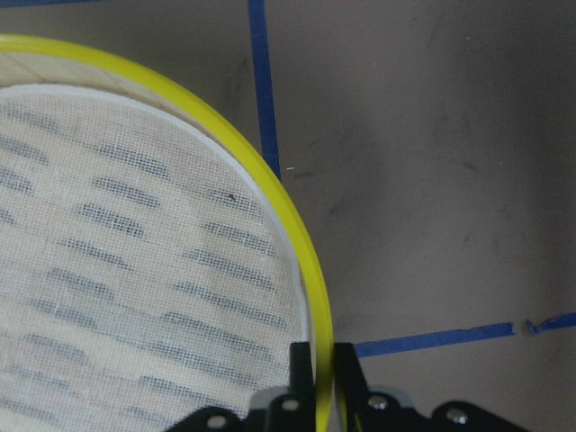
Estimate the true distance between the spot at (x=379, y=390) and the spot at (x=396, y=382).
Around 181 mm.

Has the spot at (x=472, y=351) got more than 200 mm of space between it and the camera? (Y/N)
Y

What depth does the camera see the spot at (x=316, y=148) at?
It's roughly 262 mm from the lens.

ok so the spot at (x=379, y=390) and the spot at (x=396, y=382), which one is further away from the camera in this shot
The spot at (x=396, y=382) is more distant.

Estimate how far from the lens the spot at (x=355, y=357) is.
Looks like 144 mm.

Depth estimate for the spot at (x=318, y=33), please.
255 mm, roughly.

